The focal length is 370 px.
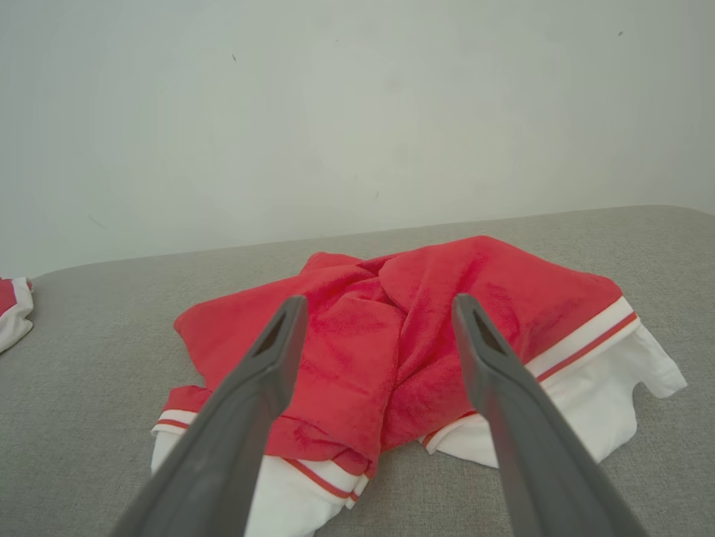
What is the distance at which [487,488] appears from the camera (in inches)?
7.76

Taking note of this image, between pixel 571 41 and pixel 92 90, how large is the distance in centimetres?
75.3

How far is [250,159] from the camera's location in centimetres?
64.2

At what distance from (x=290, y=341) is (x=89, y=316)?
44.0 cm

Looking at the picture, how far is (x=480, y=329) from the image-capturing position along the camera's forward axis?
0.317 ft

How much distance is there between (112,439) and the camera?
0.908 feet

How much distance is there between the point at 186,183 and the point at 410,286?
582 mm

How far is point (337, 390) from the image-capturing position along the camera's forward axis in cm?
20.5

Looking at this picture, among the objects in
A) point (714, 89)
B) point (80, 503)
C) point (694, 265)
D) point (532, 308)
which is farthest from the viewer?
point (714, 89)

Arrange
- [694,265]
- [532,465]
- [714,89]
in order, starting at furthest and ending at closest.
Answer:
[714,89] → [694,265] → [532,465]

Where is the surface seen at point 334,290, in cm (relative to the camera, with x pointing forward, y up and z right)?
(27.8, -1.6, -1.7)

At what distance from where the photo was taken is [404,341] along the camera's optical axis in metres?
0.220

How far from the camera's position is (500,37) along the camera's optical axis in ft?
1.617

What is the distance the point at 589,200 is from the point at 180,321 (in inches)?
24.45

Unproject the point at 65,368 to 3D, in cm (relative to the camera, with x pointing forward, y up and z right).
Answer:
(35.4, -9.2, -26.9)

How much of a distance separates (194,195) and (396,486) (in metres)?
0.635

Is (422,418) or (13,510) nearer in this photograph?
(422,418)

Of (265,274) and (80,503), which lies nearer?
(80,503)

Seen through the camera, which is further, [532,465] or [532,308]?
[532,308]

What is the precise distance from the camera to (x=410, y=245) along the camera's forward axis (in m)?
0.432

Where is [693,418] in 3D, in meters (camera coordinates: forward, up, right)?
(0.198, -0.091, 0.202)

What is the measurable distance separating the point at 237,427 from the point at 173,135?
2.267 ft

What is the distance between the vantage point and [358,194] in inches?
25.36
